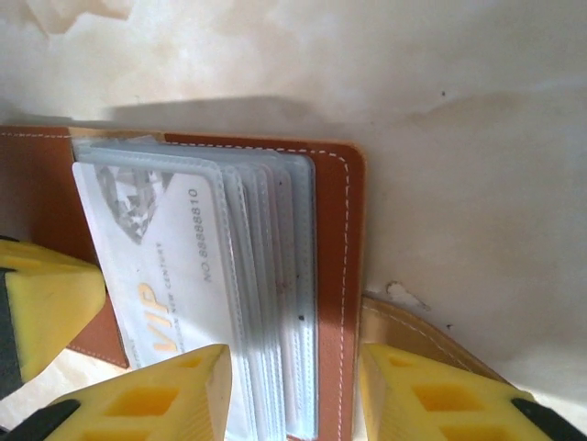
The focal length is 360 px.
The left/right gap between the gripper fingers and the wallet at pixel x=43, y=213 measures 0.101 metres left.
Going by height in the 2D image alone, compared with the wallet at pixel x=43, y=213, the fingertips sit lower.
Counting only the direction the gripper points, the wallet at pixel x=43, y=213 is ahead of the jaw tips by 0.063 metres.
